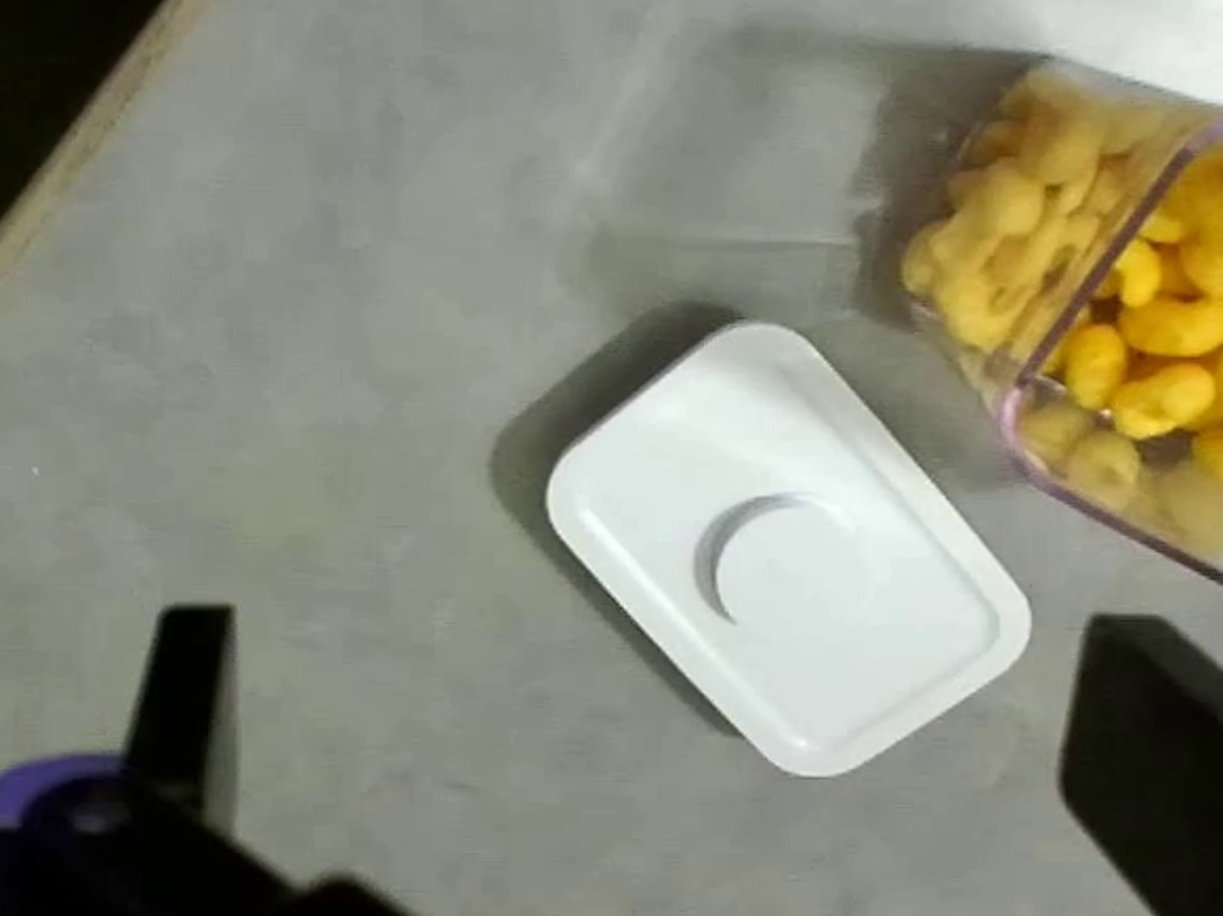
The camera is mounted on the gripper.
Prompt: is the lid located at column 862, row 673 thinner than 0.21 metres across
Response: yes

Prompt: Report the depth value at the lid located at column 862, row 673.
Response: 537 millimetres

